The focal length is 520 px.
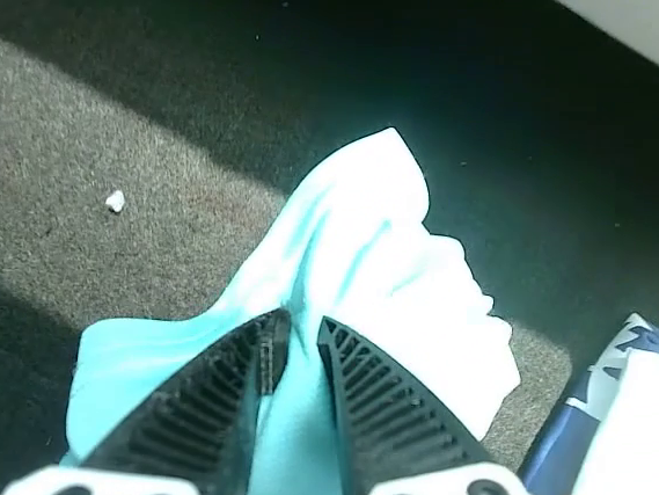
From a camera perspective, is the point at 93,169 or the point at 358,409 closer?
the point at 358,409

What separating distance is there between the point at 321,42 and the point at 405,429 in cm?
23.3

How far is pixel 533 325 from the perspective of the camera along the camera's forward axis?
0.28 metres

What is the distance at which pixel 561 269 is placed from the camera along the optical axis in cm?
28.1

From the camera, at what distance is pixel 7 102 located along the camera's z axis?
9.92 inches

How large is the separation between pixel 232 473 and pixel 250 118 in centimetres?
20.7

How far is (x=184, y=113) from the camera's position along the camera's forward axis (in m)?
0.26

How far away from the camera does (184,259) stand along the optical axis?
0.25 meters

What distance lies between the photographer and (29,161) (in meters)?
0.25

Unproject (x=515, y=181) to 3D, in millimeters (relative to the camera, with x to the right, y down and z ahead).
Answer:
(99, -35, 284)

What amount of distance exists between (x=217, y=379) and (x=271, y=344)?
1.9 cm

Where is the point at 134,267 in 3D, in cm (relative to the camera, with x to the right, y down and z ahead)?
(-9.3, 0.9, 25.0)

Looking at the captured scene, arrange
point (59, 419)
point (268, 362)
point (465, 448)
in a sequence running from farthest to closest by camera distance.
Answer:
point (59, 419)
point (268, 362)
point (465, 448)

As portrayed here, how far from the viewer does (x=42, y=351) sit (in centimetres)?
24.1

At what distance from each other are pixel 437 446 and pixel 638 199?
0.26m

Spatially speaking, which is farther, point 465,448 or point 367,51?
point 367,51

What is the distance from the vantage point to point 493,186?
28.2 cm
